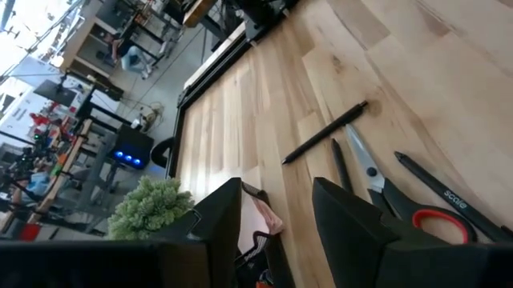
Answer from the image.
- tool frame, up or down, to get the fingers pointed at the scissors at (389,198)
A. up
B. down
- B
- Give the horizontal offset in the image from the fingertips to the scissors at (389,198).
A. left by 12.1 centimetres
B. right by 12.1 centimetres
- B
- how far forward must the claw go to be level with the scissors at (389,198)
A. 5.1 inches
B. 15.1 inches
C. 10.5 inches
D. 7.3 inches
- A
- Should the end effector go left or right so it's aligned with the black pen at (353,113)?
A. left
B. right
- B
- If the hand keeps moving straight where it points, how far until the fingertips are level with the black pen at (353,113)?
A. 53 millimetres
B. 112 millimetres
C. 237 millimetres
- C
